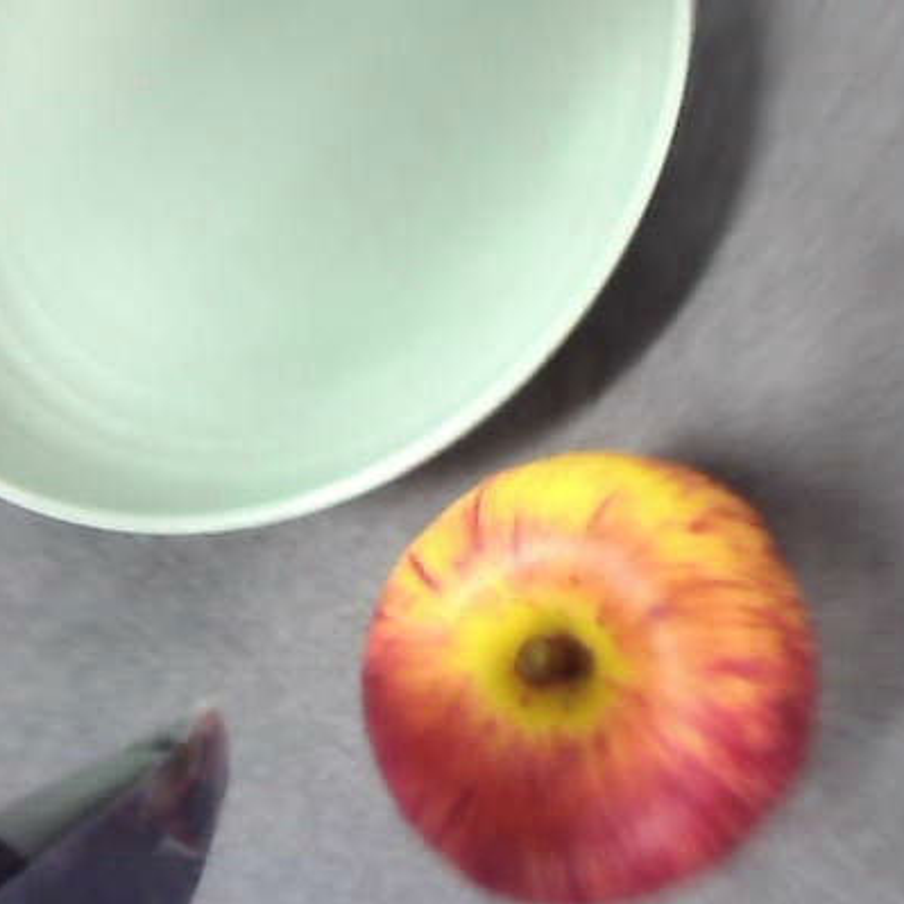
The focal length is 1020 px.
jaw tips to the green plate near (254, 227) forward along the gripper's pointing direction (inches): 5.0
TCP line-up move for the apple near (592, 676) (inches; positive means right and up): (+0.0, +0.1)
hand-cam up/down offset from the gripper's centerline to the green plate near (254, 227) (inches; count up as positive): +2.1
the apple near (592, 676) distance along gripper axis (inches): 0.5
